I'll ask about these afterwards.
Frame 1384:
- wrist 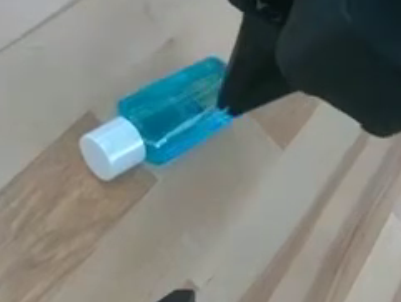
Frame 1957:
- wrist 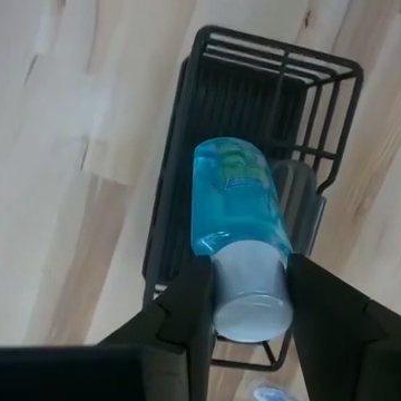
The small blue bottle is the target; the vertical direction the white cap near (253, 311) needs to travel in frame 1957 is up.
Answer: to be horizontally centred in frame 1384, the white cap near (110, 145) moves right.
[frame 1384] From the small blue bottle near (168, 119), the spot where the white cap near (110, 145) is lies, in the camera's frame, 2.2 cm left, 1.5 cm down and 2.0 cm back.
